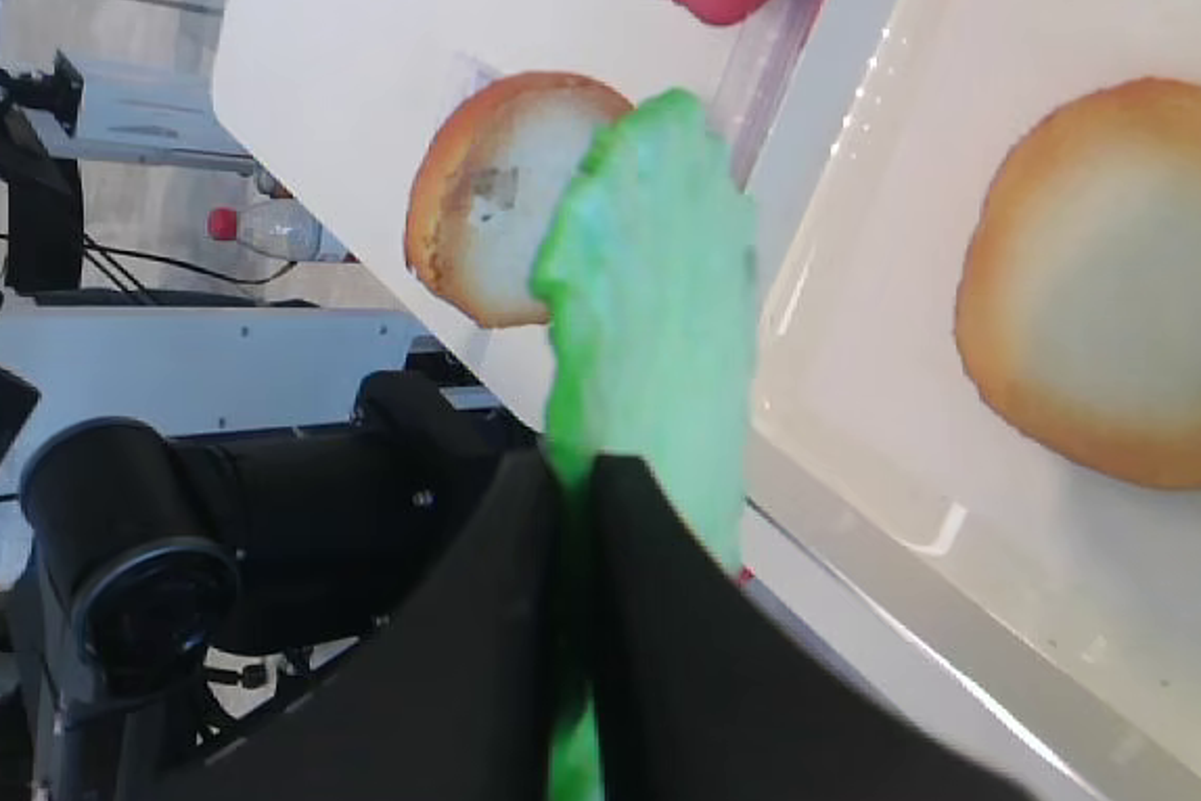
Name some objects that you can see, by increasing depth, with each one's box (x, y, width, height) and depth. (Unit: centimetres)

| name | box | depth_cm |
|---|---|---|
| round bread bun | [404, 73, 228, 255] | 33.4 |
| red plastic object | [207, 207, 34, 36] | 101.4 |
| clear plastic bottle | [207, 199, 147, 62] | 104.9 |

